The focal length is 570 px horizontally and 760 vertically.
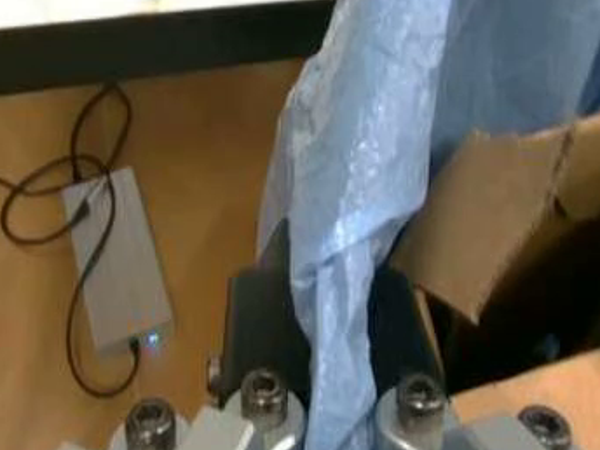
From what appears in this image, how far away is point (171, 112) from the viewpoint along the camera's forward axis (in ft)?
3.826

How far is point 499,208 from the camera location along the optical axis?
0.133 metres

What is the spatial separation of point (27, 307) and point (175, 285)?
25.3cm

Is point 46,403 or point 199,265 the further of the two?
point 199,265

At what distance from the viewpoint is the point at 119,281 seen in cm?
95.1

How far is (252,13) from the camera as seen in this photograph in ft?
0.813

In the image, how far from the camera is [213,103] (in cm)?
119.5

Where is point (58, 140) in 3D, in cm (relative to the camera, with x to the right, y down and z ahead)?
(-47.5, -12.4, 108.5)

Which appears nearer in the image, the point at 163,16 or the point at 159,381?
the point at 163,16

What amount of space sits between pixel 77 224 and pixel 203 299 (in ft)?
0.796

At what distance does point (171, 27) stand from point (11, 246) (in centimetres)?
87.0

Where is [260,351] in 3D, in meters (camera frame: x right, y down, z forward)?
(-0.008, 0.018, 0.109)

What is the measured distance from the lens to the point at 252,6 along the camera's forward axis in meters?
0.246

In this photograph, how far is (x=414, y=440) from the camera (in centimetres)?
9.3

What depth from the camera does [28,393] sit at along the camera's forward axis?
0.878 meters

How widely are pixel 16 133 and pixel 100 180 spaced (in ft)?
0.672

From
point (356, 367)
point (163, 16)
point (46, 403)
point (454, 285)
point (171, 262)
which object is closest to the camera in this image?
point (356, 367)

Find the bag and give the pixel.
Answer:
(354, 265)
